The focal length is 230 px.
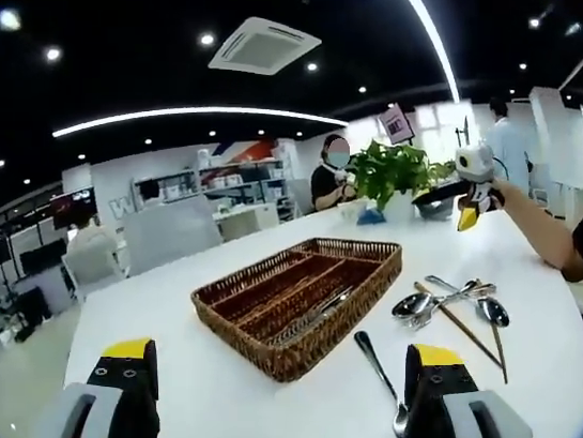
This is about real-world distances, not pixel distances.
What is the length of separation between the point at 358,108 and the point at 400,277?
5.196m

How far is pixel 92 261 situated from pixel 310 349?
5.614 ft

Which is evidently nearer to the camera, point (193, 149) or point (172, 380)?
point (172, 380)

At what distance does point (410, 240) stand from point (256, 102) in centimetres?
419.7

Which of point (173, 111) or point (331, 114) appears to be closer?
point (173, 111)

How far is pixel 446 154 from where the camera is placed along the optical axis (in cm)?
391.8

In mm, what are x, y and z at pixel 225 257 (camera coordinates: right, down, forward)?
(-235, 135, 769)

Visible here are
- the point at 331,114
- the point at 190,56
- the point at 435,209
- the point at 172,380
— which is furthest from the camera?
the point at 331,114

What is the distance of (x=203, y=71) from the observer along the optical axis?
244.1 cm

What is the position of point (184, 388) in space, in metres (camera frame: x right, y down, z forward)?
(-0.127, 0.199, 0.191)

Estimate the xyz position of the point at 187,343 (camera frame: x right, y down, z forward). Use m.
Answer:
(-0.162, 0.191, 0.287)

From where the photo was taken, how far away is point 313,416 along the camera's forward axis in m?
0.147

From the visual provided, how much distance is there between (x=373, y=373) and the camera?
186 millimetres

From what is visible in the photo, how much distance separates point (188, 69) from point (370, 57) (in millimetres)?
2610

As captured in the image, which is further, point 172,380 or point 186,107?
point 186,107

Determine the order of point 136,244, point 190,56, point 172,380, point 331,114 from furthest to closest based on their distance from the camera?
point 331,114 > point 190,56 > point 136,244 > point 172,380

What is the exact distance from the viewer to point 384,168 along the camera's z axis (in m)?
0.731

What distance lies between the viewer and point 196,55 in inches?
80.35

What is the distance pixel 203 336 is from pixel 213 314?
66 mm

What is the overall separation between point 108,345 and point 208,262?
0.481m

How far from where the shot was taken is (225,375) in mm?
215

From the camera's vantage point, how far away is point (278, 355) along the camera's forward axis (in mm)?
192

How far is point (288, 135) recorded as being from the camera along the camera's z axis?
20.003 feet
